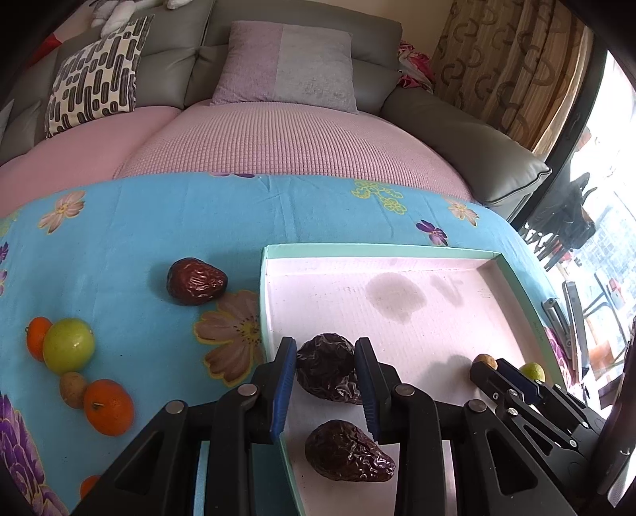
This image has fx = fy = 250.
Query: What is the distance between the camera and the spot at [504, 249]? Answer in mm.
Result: 329 millimeters
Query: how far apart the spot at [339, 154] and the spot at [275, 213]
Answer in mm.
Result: 211 millimeters
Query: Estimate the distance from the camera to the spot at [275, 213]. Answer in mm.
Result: 237 millimeters
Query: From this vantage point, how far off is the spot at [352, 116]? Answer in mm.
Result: 544 millimeters
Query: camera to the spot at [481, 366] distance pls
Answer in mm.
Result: 159 millimeters
